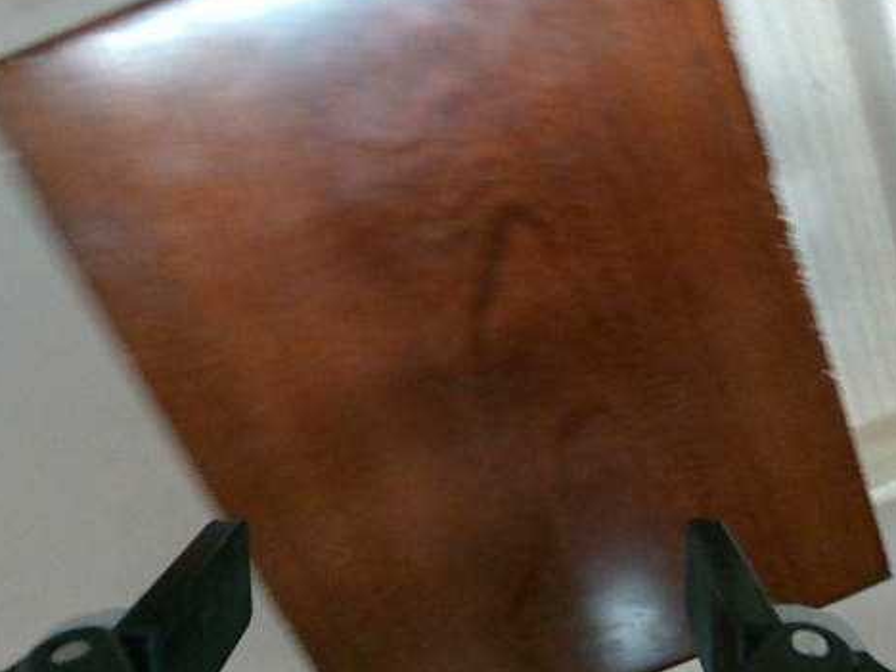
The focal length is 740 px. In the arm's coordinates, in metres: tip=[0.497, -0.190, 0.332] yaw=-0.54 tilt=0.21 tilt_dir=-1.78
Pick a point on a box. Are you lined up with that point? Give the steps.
Box: pixel (433, 286)
Spot straight below the gripper: (465, 326)
Gap right in the picture ≈ -0.011 m
Gap up in the picture ≈ 0.017 m
Picture right, in the arm's axes = (cos(yaw), sin(yaw)) = (cos(-0.54), sin(-0.54)) = (0.858, -0.514)
Picture up, in the arm's axes = (-sin(yaw), cos(yaw)) = (0.514, 0.858)
Move = gap right · picture right + gap up · picture up = -0.011 · (0.858, -0.514) + 0.017 · (0.514, 0.858) = (-0.001, 0.020) m
Target = tip + move = (0.497, -0.190) + (-0.001, 0.020) = (0.496, -0.170) m
Length of the move = √((-0.001)² + 0.020²) = 0.02002 m
Lined up (within 0.02 m)? 0.02002 ≥ 0.02, so no
